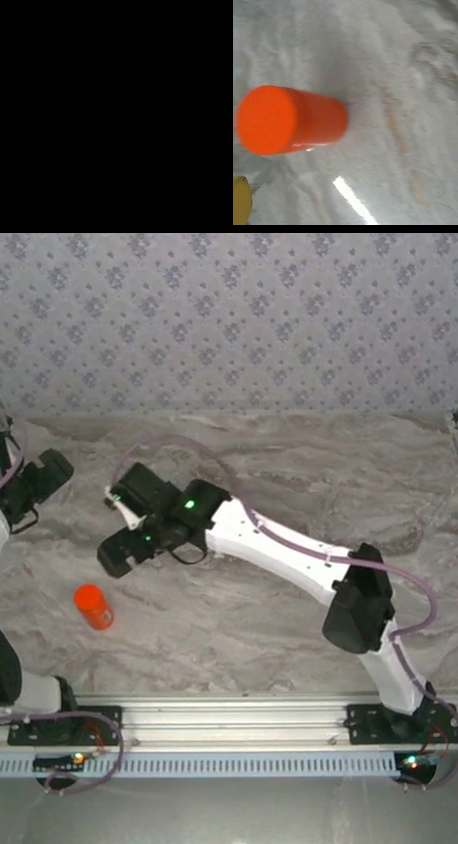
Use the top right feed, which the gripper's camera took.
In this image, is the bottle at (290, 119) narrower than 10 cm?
yes
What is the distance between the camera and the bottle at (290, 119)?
roughly 18.5 cm
